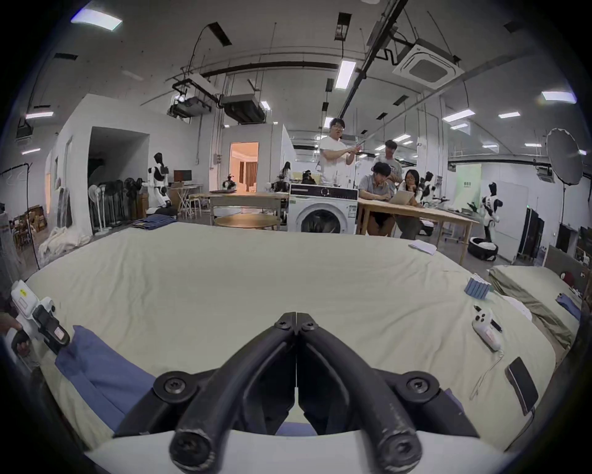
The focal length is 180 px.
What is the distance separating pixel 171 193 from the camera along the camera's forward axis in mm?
3720

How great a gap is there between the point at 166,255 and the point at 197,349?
0.46 metres

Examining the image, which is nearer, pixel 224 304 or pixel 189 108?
pixel 224 304

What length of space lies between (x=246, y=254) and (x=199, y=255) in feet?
0.59

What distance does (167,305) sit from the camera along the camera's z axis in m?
0.31

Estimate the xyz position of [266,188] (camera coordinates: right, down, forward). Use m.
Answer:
(-0.491, -0.807, 2.824)

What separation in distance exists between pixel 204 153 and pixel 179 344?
6.50 m

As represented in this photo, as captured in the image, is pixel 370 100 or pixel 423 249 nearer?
pixel 423 249

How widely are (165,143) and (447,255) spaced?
7394 millimetres

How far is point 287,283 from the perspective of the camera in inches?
18.48

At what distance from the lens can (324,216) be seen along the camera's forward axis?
1.49 meters

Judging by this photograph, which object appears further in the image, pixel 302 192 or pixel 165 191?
pixel 165 191

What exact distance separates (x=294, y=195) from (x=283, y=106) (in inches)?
325.23

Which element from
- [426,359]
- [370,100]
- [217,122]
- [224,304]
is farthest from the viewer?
[370,100]

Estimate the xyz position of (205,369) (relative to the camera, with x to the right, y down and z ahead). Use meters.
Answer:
(-0.141, 0.206, 0.198)

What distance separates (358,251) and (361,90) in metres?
7.87

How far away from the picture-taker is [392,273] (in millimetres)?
545

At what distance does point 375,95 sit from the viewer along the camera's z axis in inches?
210.28

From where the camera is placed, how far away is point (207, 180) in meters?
5.36

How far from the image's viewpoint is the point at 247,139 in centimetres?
561.9

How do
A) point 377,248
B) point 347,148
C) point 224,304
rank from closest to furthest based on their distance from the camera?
point 224,304 < point 377,248 < point 347,148

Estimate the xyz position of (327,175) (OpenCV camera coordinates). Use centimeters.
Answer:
(37.0, -71.9, 195.4)

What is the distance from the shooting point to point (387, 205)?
1501 millimetres
